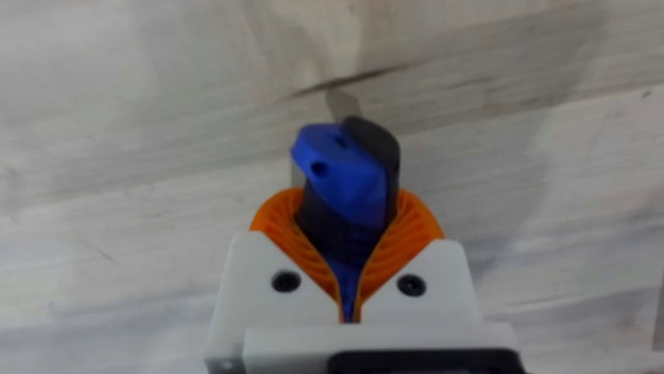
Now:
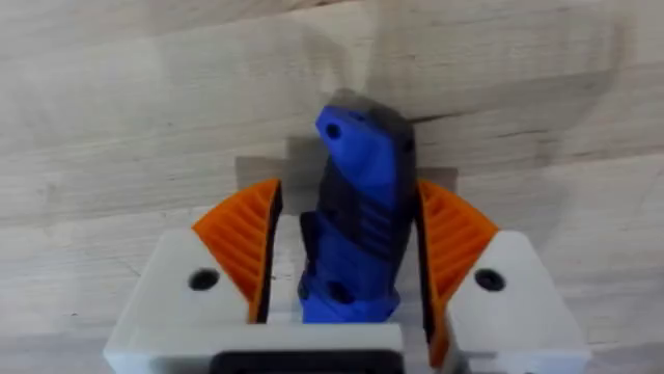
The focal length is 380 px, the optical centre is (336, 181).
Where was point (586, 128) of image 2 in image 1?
[531, 73]
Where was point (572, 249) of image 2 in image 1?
[532, 199]
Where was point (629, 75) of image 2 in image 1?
[567, 15]
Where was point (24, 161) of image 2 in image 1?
out of view
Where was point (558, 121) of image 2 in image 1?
[503, 67]
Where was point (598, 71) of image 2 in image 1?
[536, 13]
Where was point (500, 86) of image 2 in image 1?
[442, 36]
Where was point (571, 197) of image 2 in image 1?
[524, 146]
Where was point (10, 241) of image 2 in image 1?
out of view
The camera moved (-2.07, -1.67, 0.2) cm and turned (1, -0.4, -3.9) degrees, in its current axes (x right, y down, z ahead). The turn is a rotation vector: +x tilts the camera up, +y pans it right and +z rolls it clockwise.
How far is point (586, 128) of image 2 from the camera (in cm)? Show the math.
In image 1: (531, 73)
Lens distortion: small
Corrected for the turn = (531, 73) rotated by (-1, 0.4, 3.9) degrees = (540, 93)
Shift in x = 540 - 586 = -46 px
Pixels from centre = 540 - 336 = 204 px
Depth = (focal length * move right - pixels from centre * move ahead) / shift = (380 * (-2.07) - 204 * 0.2) / (-46) = (-786.6 - 40.8) / (-46) = -827.4 / (-46) = 18.0 cm
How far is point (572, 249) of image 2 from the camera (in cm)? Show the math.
In image 1: (532, 199)
Lens distortion: small
Corrected for the turn = (532, 199) rotated by (-1, 0.4, 3.9) degrees = (534, 219)
Shift in x = 534 - 572 = -38 px
Pixels from centre = 534 - 336 = 198 px
Depth = (focal length * move right - pixels from centre * move ahead) / shift = (380 * (-2.07) - 198 * 0.2) / (-38) = (-786.6 - 39.6) / (-38) = -826.2 / (-38) = 21.7 cm
